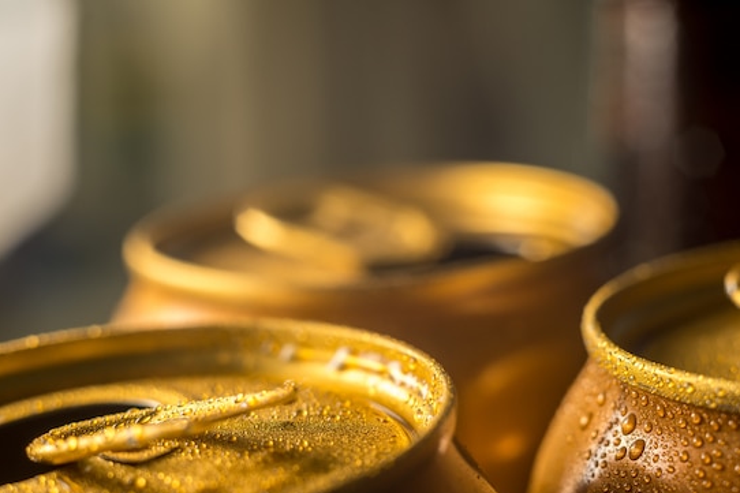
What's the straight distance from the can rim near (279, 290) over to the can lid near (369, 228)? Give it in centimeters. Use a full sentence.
A string stretched from the can rim near (279, 290) to the can lid near (369, 228) would measure 4.1 centimetres.
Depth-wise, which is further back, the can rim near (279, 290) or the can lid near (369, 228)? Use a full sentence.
Depth comparison of the can rim near (279, 290) and the can lid near (369, 228): the farther is the can lid.
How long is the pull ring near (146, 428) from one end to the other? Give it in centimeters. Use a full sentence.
In the real world, the longest dimension of the pull ring near (146, 428) is about 2.1 centimetres.
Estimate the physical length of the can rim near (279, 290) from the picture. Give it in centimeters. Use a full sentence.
The true length of the can rim near (279, 290), not its pixel size, is 5.1 centimetres.
